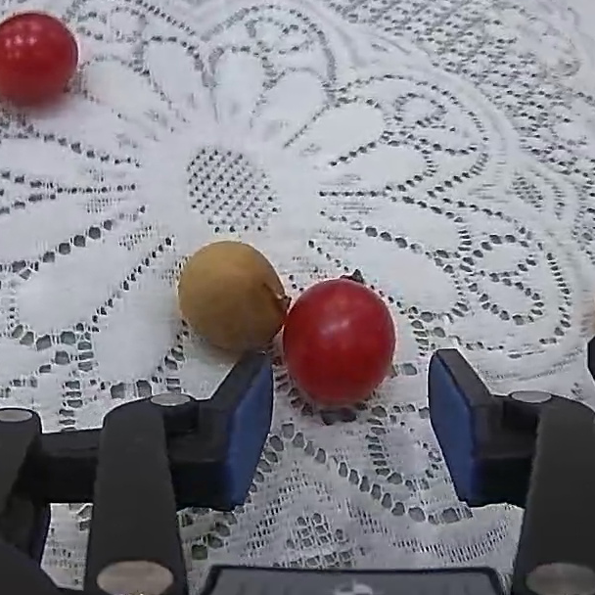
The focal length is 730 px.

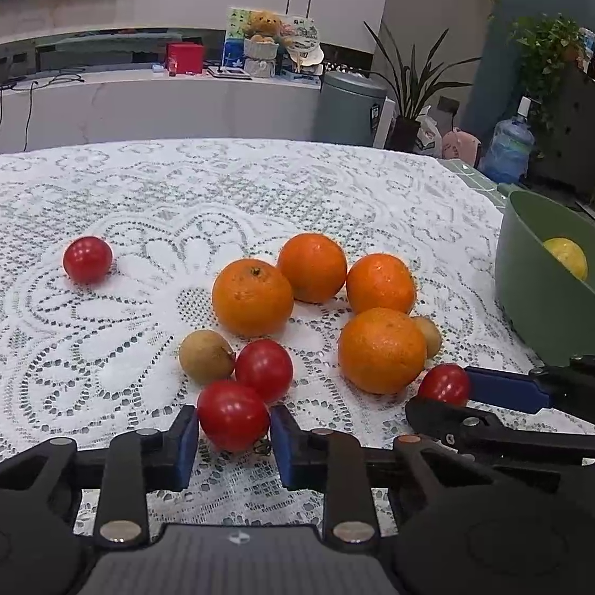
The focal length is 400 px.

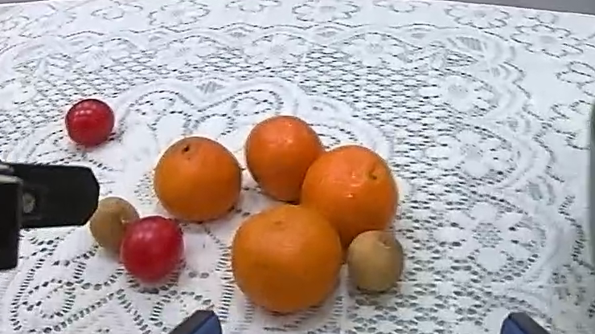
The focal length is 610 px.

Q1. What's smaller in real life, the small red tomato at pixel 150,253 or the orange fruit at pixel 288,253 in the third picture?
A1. The small red tomato.

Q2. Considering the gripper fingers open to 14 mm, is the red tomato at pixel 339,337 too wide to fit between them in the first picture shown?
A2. Yes.

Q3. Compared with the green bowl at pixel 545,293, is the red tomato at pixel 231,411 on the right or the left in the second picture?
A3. Left.

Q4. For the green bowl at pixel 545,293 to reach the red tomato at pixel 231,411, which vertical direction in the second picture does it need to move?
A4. Down.

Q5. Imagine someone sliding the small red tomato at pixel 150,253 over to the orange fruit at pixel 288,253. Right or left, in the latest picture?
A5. Right.

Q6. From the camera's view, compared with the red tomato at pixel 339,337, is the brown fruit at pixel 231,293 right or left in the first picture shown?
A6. Left.

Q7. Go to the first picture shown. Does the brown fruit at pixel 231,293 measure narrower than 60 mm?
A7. Yes.

